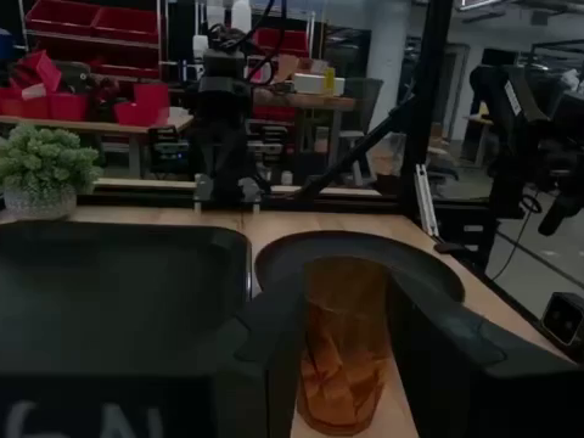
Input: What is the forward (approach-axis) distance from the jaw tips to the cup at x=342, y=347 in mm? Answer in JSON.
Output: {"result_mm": 129}
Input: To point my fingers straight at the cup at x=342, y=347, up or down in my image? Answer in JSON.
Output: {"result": "down"}
